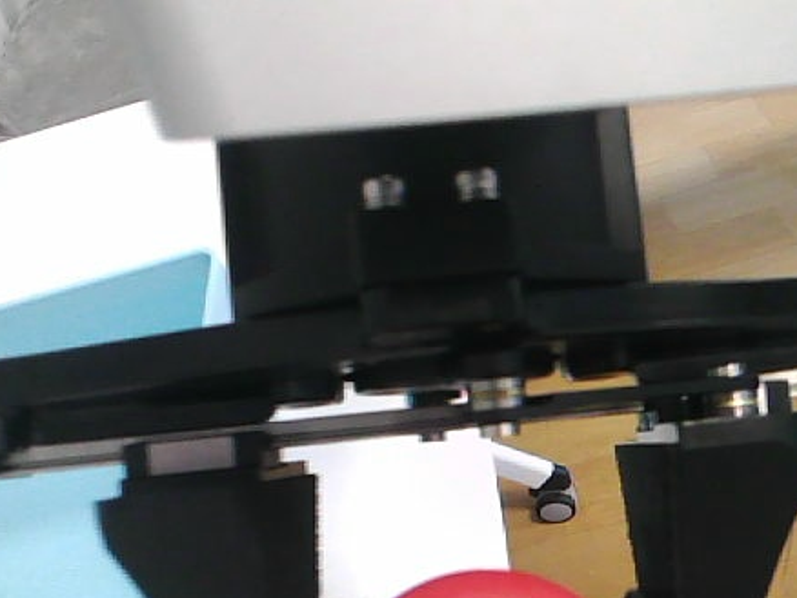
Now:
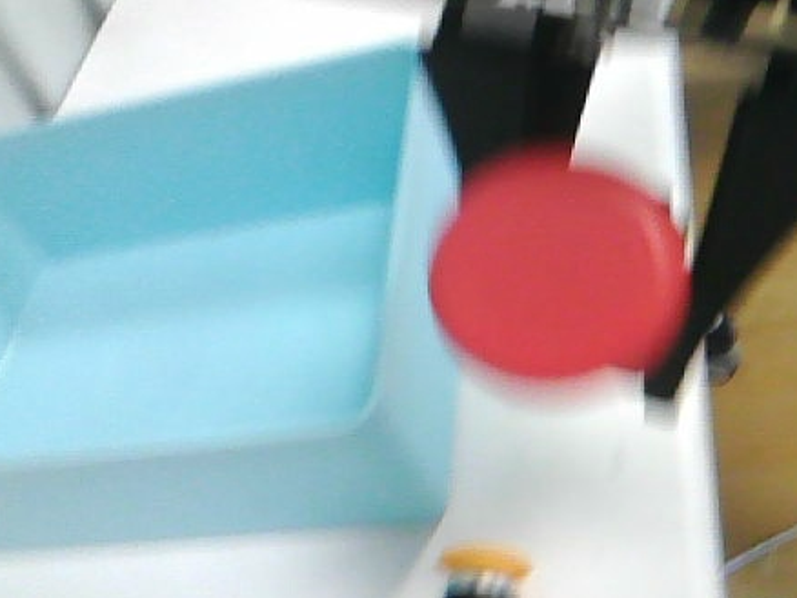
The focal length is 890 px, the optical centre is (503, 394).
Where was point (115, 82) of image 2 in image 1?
out of view
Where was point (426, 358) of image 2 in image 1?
hidden
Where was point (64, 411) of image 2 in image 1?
out of view
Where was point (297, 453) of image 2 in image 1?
out of view
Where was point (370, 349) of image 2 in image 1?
hidden
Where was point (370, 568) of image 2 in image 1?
out of view
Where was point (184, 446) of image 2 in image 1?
out of view
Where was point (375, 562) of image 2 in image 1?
out of view
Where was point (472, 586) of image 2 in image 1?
out of view
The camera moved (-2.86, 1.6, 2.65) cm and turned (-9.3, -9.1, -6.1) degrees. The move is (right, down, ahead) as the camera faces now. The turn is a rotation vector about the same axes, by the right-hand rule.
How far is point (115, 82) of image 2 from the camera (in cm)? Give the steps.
Same point in image 1: out of view, so can't triangulate
Estimated depth ~ 68.6 cm
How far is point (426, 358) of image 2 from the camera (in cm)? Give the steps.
Same point in image 1: hidden, so can't triangulate
Estimated depth ~ 38.1 cm
